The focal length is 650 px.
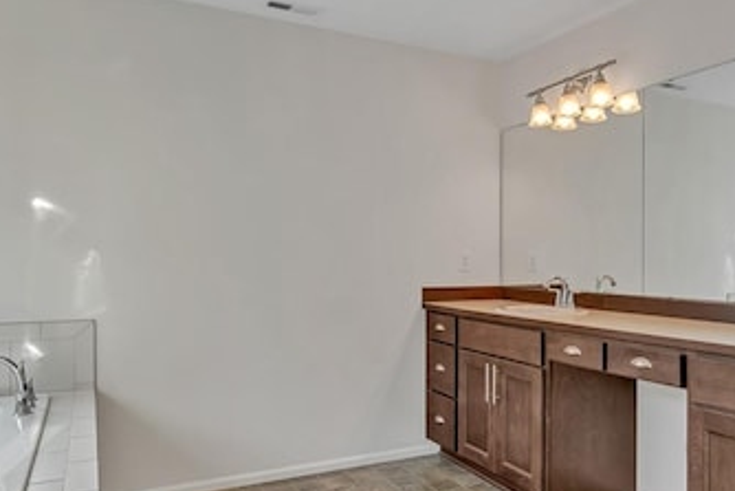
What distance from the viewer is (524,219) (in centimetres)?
391

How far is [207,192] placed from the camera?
137 inches

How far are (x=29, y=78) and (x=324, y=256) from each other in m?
1.58

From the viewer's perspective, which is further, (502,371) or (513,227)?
(513,227)

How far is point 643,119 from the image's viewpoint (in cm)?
302

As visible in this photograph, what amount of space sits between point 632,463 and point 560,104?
73.8 inches

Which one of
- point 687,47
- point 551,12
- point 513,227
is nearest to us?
point 687,47

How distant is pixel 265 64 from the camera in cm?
360

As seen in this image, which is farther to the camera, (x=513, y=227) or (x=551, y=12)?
(x=513, y=227)

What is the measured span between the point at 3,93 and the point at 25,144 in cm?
23

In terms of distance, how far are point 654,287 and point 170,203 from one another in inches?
94.8

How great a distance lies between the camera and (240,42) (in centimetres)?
355

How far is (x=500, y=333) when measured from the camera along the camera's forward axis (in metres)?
3.14

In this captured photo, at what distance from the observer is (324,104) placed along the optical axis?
12.2ft

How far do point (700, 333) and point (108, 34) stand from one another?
2964mm

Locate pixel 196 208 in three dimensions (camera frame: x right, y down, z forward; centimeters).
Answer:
(-83, -19, 347)

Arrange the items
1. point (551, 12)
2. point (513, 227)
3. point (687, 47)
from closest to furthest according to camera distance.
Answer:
point (687, 47) → point (551, 12) → point (513, 227)

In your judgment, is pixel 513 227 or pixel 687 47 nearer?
pixel 687 47

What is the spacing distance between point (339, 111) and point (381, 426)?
1.83 metres

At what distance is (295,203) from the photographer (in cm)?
366

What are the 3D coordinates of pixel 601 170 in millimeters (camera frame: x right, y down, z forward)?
(1252, -400, 3305)

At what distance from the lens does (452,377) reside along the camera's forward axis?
3.59 m

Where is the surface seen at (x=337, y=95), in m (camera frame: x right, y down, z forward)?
(-0.14, -0.85, 3.76)
